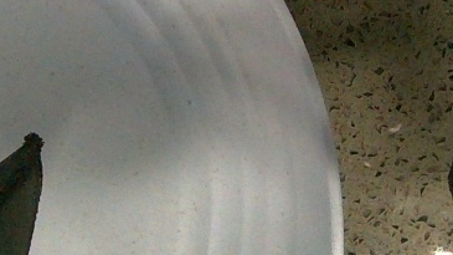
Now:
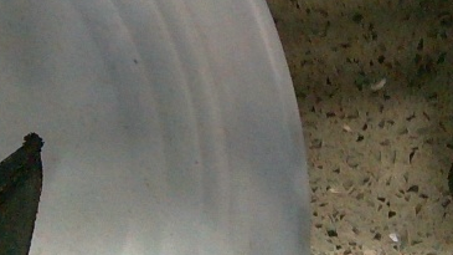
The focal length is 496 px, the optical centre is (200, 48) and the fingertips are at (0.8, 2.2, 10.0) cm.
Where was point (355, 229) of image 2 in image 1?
[371, 252]
